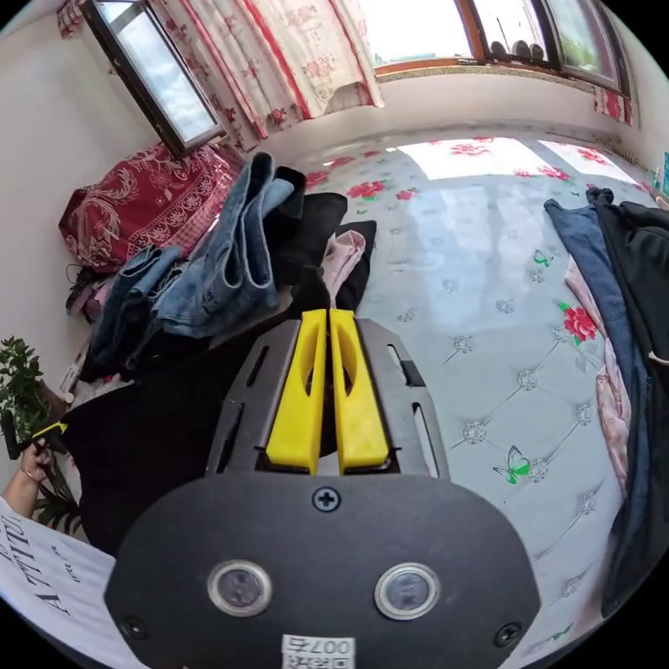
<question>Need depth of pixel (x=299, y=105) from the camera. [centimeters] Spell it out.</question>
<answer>eighty-six centimetres</answer>
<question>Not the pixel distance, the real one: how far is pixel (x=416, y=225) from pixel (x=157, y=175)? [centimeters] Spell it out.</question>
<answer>one hundred twenty-two centimetres</answer>
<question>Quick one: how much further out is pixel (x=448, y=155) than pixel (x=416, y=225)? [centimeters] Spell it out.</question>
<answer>eighteen centimetres</answer>
